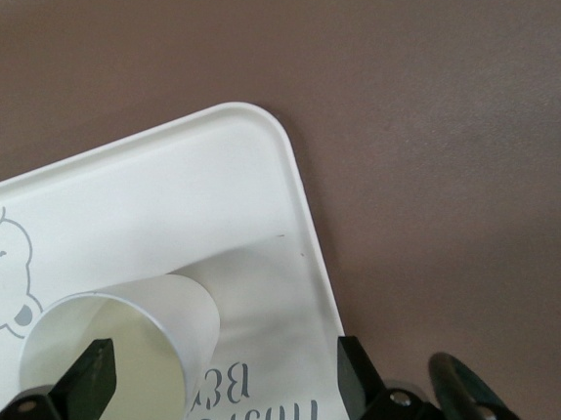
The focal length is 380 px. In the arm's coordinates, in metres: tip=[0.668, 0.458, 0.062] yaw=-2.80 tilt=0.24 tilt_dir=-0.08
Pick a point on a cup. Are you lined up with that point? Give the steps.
Cup: at (160, 320)
Where the gripper would land: (254, 304)
Gap right in the image ≈ -0.021 m
Gap up in the image ≈ 0.015 m (as if seen from straight overhead; perspective puts the point's pixel below the landing spot)
Image right, in the arm's axes = (cos(yaw), sin(yaw)) = (cos(-2.80), sin(-2.80)) = (-0.942, -0.335)
Image up, in the arm's axes = (-sin(yaw), cos(yaw)) = (0.335, -0.942)
Move = gap right * image right + gap up * image up = -0.021 * (-0.942, -0.335) + 0.015 * (0.335, -0.942) = (0.025, -0.007) m
New position = tip + move = (0.668, 0.458) + (0.025, -0.007) = (0.693, 0.451) m
Distance to move = sqrt(0.025^2 + (-0.007)^2) = 0.026 m
Lined up (within 0.02 m)? 0.026 >= 0.02, so no
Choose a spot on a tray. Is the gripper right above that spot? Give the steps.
Tray: at (196, 196)
Where the gripper would land: (254, 304)
Gap right in the image ≈ -0.034 m
Gap up in the image ≈ 0.064 m
Image right, in the arm's axes = (cos(yaw), sin(yaw)) = (cos(-2.80), sin(-2.80)) = (-0.942, -0.335)
Image up, in the arm's axes = (-sin(yaw), cos(yaw)) = (0.335, -0.942)
Move = gap right * image right + gap up * image up = -0.034 * (-0.942, -0.335) + 0.064 * (0.335, -0.942) = (0.053, -0.049) m
New position = tip + move = (0.668, 0.458) + (0.053, -0.049) = (0.721, 0.409) m
Distance to move = sqrt(0.053^2 + (-0.049)^2) = 0.072 m
Lined up (within 0.02 m)? 0.072 >= 0.02, so no
